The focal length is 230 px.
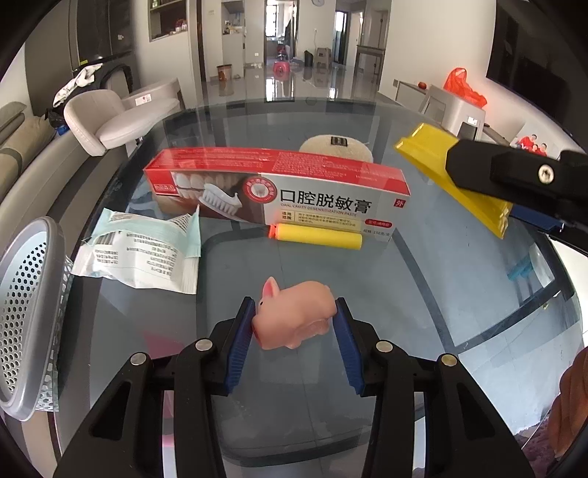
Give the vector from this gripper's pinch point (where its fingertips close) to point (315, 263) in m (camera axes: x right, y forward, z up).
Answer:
(0.016, 0.034, 0.022)

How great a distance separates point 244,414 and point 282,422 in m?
0.022

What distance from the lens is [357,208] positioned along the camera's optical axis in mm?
152

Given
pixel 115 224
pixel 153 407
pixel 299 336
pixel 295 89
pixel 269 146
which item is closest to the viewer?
pixel 153 407

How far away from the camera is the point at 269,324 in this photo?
100mm

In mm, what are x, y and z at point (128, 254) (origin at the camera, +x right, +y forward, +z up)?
(-119, 130, -6)

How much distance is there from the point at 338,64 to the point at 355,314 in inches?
243.08

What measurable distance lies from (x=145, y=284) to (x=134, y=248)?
0.027 metres

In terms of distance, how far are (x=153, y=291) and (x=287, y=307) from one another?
4.50 inches

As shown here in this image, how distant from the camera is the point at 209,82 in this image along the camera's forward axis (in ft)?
8.984

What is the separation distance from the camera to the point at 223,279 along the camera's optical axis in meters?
0.155

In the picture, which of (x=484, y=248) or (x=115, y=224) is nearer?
(x=115, y=224)

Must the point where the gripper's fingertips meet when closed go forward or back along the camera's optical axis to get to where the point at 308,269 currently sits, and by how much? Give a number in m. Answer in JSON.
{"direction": "forward", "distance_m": 0.031}

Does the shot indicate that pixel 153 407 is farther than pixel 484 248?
No

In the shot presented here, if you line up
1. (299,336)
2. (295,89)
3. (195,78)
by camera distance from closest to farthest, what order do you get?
(299,336) → (195,78) → (295,89)

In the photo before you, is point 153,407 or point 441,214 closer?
point 153,407

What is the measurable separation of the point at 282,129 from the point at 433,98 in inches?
41.01

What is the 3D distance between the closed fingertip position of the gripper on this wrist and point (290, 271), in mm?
34

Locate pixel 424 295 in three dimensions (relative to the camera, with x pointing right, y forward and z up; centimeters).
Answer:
(10.1, 15.0, -3.8)

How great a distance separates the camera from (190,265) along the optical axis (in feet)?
0.472

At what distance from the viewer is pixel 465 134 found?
30.46 inches

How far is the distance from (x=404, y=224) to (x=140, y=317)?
0.241m

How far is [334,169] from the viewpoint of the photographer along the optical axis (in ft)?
0.483

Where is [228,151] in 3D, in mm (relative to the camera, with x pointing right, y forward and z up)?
(-51, 160, 74)

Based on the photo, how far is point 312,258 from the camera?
0.167m

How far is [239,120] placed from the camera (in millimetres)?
381

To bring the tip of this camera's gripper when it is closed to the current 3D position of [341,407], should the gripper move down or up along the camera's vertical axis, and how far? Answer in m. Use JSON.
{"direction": "down", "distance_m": 0.060}
